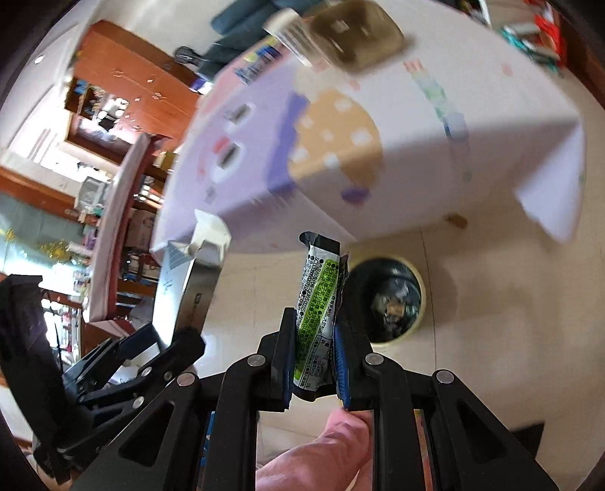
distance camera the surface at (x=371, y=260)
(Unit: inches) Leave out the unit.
25.5

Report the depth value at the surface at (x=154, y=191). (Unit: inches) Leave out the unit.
60.9

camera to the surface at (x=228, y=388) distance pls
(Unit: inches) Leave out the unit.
2.4

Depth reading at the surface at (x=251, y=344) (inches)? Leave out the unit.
42.3

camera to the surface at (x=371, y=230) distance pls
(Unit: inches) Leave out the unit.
12.4

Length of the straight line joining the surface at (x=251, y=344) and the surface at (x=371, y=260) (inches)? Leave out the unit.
30.1

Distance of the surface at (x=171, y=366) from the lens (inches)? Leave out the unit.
4.1

